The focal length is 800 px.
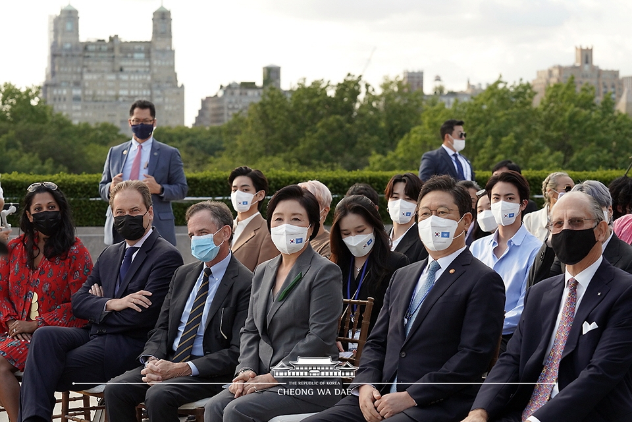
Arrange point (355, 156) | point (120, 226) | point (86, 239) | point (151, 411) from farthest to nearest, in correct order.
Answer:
point (355, 156) > point (86, 239) > point (120, 226) > point (151, 411)

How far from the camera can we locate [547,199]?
7.04m

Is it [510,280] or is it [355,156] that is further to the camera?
[355,156]

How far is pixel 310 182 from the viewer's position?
6551 millimetres

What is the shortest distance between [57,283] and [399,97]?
50.9 m

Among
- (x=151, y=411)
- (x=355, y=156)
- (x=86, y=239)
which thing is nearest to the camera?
(x=151, y=411)

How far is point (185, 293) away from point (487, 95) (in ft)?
133

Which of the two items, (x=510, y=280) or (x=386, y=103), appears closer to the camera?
(x=510, y=280)

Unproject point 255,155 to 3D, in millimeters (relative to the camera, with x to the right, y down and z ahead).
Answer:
(-3546, -3239, 46656)

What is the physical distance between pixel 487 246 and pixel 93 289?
2783mm

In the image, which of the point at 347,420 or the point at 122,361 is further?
the point at 122,361

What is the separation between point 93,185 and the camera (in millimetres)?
13242

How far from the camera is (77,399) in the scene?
18.8 ft

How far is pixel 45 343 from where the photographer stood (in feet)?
17.5

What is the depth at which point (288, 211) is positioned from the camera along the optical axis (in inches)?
192

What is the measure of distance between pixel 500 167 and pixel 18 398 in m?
5.61

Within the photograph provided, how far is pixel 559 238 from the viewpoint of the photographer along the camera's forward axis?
12.5 ft

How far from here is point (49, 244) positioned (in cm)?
584

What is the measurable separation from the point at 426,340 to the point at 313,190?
2.58 m

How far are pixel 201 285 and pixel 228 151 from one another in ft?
154

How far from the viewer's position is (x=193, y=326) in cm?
507

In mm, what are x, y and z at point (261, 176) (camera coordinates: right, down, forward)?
(-487, -306, 7094)

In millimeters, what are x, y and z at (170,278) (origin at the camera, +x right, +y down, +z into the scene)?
(-1009, 467, 5547)
